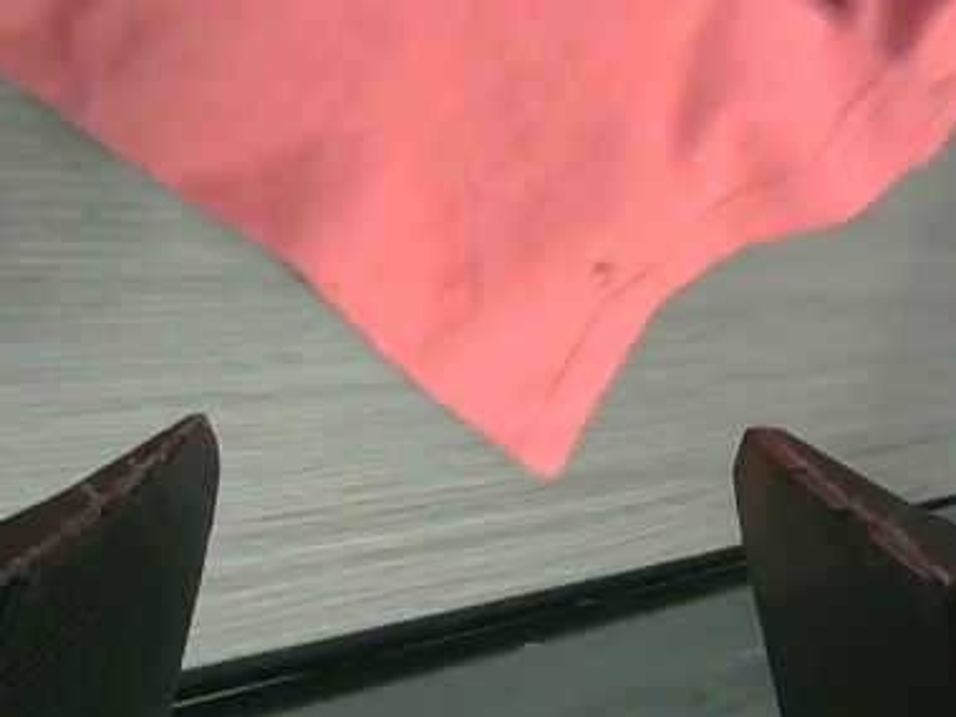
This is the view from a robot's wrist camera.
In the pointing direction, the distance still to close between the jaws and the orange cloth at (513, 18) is 0.115 metres.
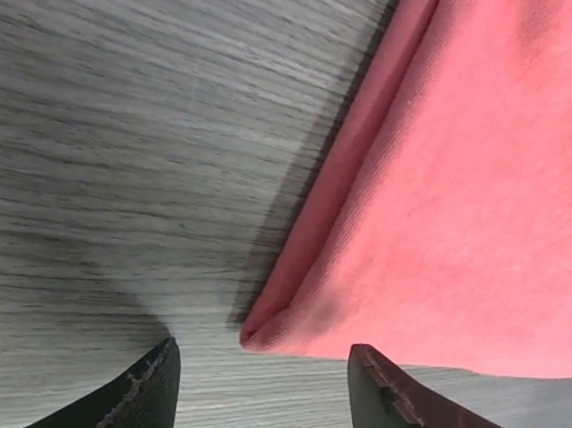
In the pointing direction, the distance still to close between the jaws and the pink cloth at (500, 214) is 0.053 metres.
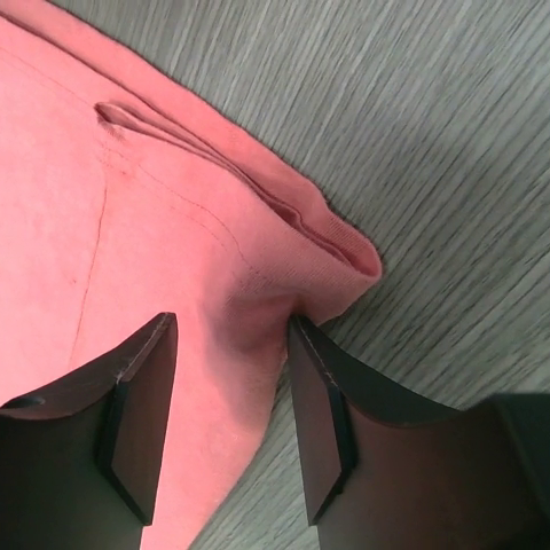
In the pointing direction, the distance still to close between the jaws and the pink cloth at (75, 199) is 0.082 metres.
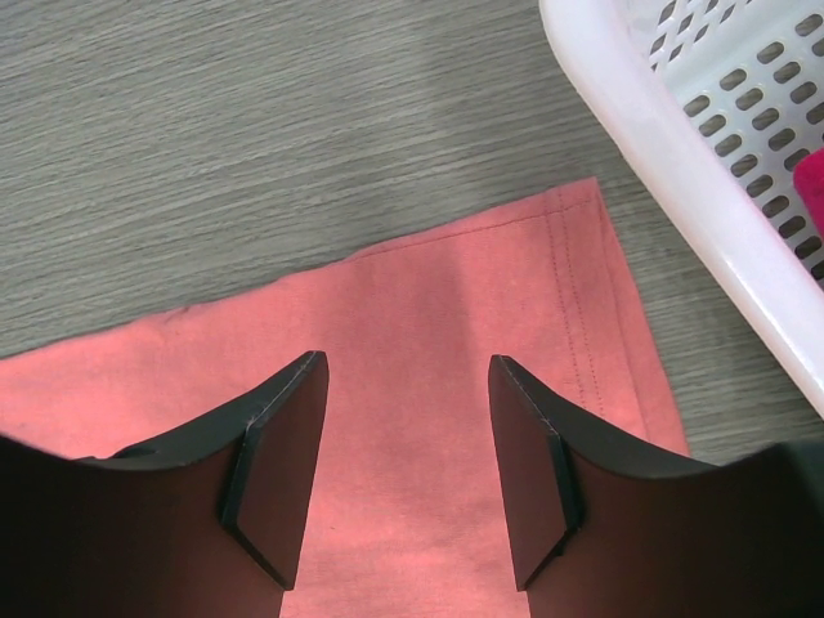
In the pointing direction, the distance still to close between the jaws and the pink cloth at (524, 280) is 0.056 metres.
